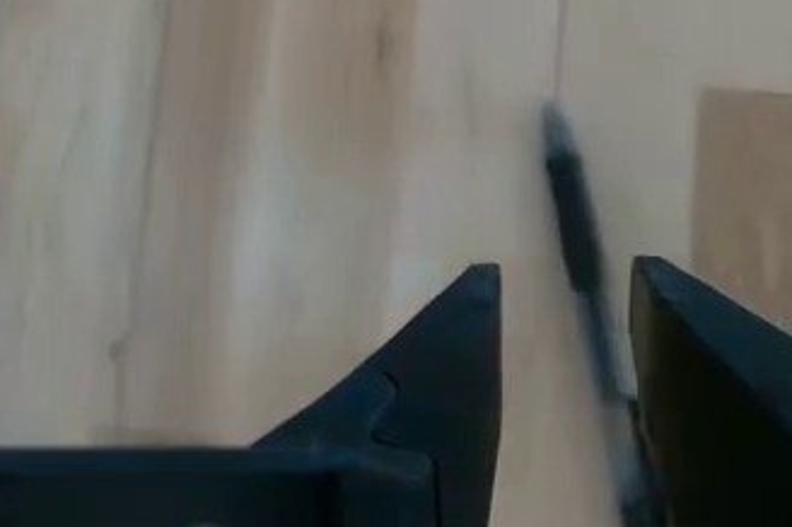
> In the direction the gripper is pointing, how far off is the blurred dark pen at (585, 284)?
Around 0.108 m to go.
> Align with the blurred dark pen at (585, 284): left or right?
Pretty sure it's right.
